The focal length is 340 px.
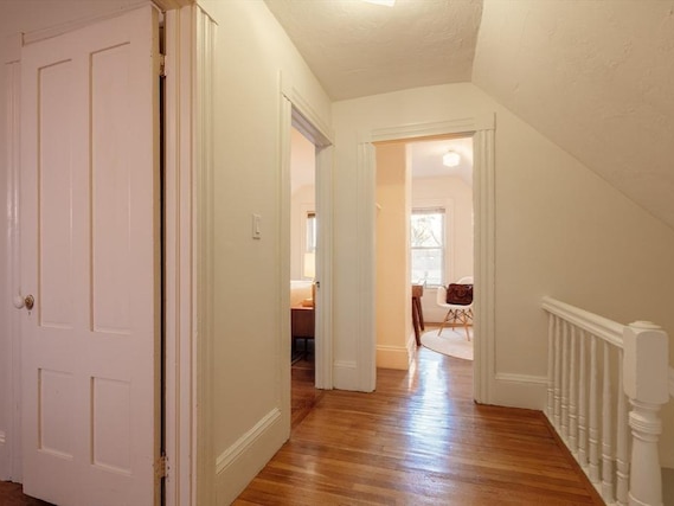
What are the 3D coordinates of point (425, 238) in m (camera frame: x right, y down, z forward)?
(1.60, -0.26, 6.14)

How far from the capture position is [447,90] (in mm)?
2638

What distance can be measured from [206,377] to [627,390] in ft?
5.10

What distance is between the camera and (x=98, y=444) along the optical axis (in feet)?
4.56

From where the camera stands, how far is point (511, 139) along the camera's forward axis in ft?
8.16

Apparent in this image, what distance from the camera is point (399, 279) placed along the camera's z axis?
3.44 meters

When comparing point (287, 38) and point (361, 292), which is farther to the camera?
point (361, 292)

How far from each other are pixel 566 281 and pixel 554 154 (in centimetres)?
89

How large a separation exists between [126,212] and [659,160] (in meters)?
2.47

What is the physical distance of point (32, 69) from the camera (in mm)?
1502

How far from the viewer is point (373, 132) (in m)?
2.79

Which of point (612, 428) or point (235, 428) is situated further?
point (612, 428)

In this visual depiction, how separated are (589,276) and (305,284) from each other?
3.06 m

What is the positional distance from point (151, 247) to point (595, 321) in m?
1.93

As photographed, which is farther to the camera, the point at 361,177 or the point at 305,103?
the point at 361,177

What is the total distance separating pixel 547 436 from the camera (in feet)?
6.76

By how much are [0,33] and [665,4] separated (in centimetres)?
275

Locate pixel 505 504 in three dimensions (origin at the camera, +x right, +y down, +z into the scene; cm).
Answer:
(74, 110, 149)

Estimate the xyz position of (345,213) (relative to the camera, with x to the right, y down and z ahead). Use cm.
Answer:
(7, -32, 283)

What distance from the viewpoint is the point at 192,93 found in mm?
1300

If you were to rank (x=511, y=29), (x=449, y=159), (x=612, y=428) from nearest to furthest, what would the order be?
(x=511, y=29), (x=612, y=428), (x=449, y=159)

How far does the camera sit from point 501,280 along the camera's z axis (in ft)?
8.23

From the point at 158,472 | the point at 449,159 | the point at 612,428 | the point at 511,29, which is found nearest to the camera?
the point at 158,472
